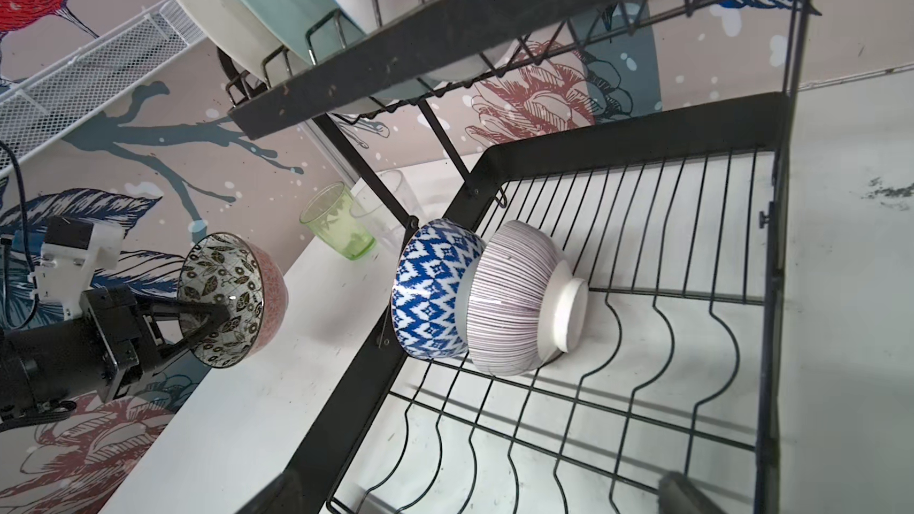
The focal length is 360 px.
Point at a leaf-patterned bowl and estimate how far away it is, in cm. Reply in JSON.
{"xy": [229, 272], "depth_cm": 36.6}
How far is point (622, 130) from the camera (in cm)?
34.5
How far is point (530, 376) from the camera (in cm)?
29.4
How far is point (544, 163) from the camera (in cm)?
41.3
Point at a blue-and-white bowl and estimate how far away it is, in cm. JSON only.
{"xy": [444, 247], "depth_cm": 27.6}
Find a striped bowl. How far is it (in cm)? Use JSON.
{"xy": [525, 301], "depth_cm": 22.9}
